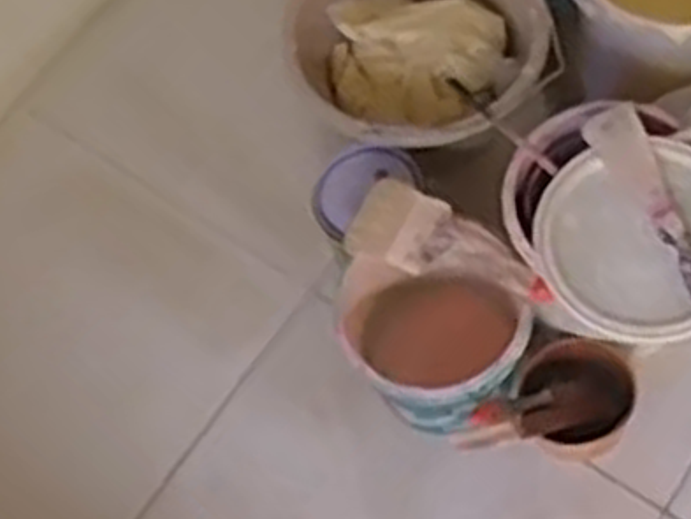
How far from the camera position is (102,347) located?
1191 mm

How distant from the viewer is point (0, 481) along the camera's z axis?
47.08 inches

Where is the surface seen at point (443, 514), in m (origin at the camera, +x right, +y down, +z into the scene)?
(0.091, 0.236, 1.173)

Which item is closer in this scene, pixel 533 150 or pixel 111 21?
pixel 533 150

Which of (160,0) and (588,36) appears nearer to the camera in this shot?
(588,36)

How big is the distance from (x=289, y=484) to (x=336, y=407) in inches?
3.40

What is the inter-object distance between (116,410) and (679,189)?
54.3 cm

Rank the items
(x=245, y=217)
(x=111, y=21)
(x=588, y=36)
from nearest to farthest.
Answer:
(x=588, y=36), (x=245, y=217), (x=111, y=21)

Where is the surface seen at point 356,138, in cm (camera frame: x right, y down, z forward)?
(1.0, -11.0, 114.4)

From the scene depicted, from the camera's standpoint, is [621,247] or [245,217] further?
[245,217]

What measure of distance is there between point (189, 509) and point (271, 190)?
1.079ft

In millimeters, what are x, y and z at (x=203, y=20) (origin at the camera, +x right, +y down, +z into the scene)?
(-158, -268, 1431)

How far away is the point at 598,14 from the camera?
1.107 meters

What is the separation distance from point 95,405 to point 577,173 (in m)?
0.489

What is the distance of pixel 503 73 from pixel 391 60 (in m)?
0.114

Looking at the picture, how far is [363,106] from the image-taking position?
124.6cm

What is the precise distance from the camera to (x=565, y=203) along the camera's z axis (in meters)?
1.025

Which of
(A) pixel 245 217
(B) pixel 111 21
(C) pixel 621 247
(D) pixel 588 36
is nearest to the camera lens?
(C) pixel 621 247

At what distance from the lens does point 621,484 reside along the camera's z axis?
1.170 meters

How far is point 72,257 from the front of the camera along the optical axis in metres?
1.220

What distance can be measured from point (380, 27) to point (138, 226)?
31.3 cm

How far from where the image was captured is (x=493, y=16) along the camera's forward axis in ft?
3.916

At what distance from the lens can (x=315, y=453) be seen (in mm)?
1175
